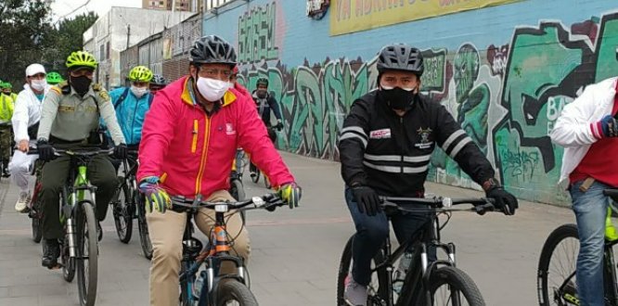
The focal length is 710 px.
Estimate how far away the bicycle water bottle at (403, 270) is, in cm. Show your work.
Edges: (409, 252), (395, 293)
Real size: about 24.3 cm
Size in pixels = sqrt((409 - 395)^2 + (293 - 252)^2) = 43 px
Distance from the camera = focal length * real size / size in pixels = 710 * 24.3 / 43 = 401.2 cm
